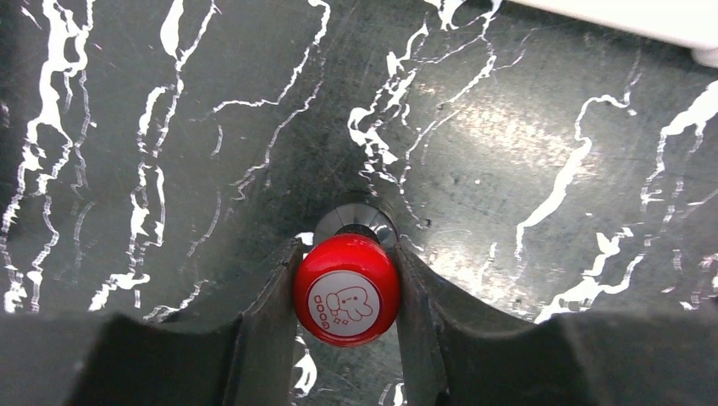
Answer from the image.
[request] How far do you reckon the point at (337,112) is from the point at (410,63), in mm? A rough figure will do.
[reply] 40
[request] Checking: how far is the point at (297,96) from my camera right now, in mm? A rough figure will do.
[reply] 174
[request] The point at (508,249) — depth, in mm? A rough figure will do.
[reply] 182
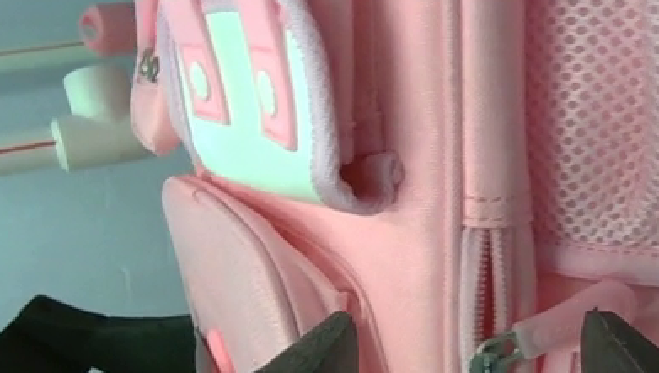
[request] How far do you reckon the point at (393,118) is from the point at (7,284), in mm? A rough figure will do.
[reply] 810
[request] Checking: how far is the point at (176,353) from my camera right now, in mm? A rough figure will do.
[reply] 429
[request] The point at (160,286) — depth, in mm? A rough figure will do.
[reply] 937
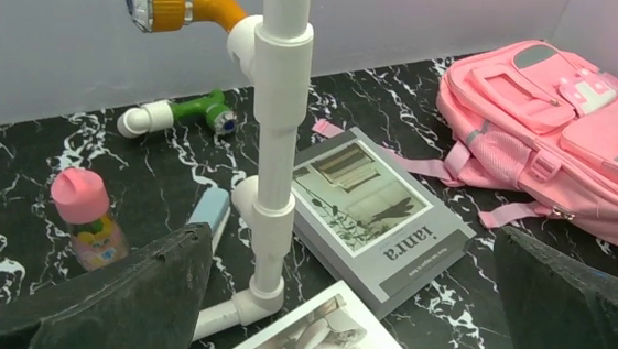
[request] How far do you reckon the point at (110,29) is from the point at (14,203), in mm? A rough figure will do.
[reply] 240
[request] Checking: how far is the point at (264,162) from my camera right now, in mm? A rough figure will do.
[reply] 343
[request] The point at (445,50) — depth, in mm? A rough figure will do.
[reply] 869
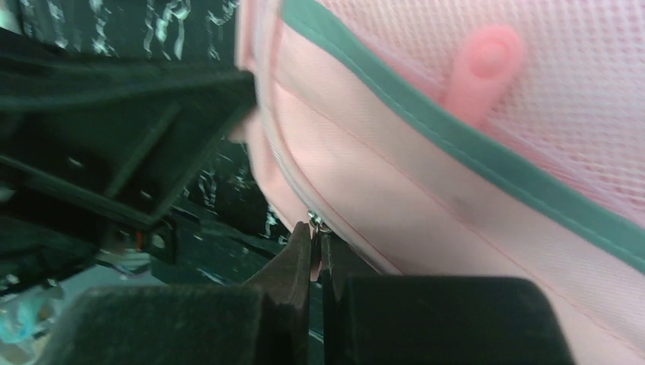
[request] How far do you reckon the point at (352,147) is from the point at (185,30), in mm? A rough figure will do.
[reply] 279
[request] Checking: how far is the point at (185,30) from my camera right now, in mm? A rough figure will do.
[reply] 320
[request] The point at (258,66) — depth, in mm? A rough figure will do.
[reply] 134
